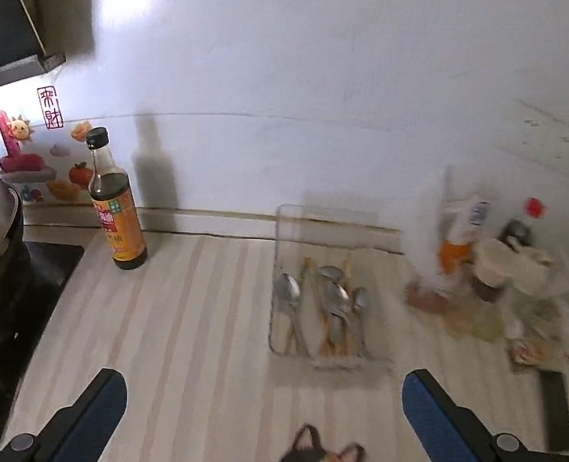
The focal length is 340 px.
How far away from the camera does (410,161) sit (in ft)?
1.57

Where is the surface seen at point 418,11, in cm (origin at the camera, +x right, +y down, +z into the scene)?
(16.9, -27.8, 32.8)

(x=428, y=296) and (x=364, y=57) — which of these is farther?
(x=428, y=296)

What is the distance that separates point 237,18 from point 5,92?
410mm

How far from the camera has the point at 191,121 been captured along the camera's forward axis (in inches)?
17.85

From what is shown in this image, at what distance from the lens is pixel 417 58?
37.3 centimetres

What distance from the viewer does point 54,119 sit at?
435mm

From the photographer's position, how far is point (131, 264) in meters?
0.50

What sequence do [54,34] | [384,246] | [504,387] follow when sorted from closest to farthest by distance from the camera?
[54,34]
[504,387]
[384,246]

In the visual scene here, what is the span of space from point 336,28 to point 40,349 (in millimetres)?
598

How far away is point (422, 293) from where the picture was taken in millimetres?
499

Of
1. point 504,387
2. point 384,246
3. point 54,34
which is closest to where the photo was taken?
point 54,34

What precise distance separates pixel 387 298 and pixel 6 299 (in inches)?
23.66

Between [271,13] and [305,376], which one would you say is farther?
[305,376]

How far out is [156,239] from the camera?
0.56 metres

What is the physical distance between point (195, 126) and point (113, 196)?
0.500 feet

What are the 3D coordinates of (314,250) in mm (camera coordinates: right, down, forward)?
(52, 32, 571)

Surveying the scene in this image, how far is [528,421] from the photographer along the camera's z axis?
0.36 metres

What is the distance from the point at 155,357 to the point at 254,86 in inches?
15.18

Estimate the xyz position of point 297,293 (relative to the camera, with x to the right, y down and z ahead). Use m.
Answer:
(0.020, 0.094, 0.497)

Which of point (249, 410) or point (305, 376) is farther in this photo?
point (305, 376)

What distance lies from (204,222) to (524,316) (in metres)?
0.59

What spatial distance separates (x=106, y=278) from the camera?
49.0cm
